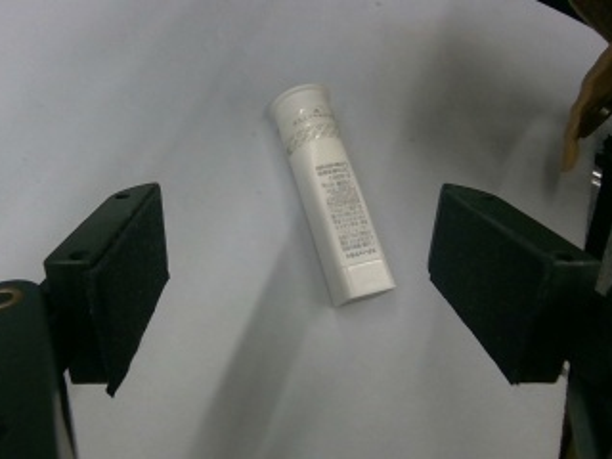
To pick up the small white tube located at column 333, row 205, how wide is it across?
(A) 0.023 m
(B) 0.040 m
Answer: A
Compute the real length of the small white tube located at column 333, row 205.
(A) 0.055 m
(B) 0.034 m
(C) 0.088 m
(D) 0.142 m
Answer: C
How far is the small white tube located at column 333, row 205 from me, looking through this camera?
(A) 0.153 m
(B) 0.082 m
Answer: A
